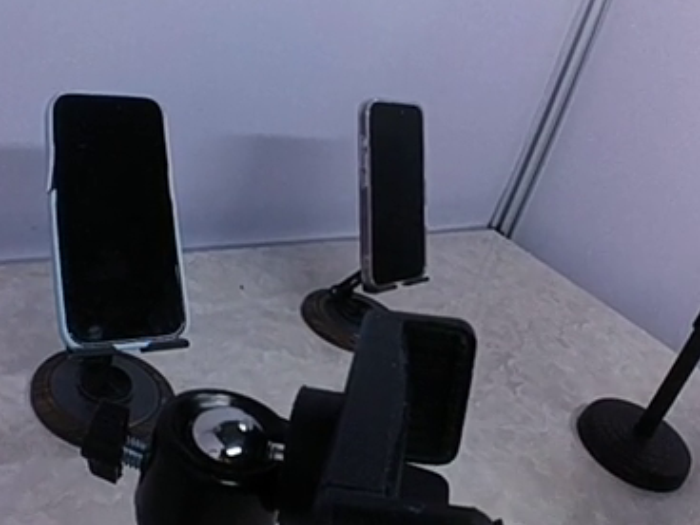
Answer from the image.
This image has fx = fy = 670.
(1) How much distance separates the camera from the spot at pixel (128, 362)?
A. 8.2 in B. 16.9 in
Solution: B. 16.9 in
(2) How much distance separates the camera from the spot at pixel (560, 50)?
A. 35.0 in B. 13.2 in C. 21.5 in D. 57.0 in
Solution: A. 35.0 in
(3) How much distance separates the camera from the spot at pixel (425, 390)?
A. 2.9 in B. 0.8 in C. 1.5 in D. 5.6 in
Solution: D. 5.6 in
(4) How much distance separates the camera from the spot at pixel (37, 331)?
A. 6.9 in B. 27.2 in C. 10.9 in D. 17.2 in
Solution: D. 17.2 in
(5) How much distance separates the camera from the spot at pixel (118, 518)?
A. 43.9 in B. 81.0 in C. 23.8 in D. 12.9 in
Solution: D. 12.9 in
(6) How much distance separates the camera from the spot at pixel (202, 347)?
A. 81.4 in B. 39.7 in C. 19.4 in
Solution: C. 19.4 in
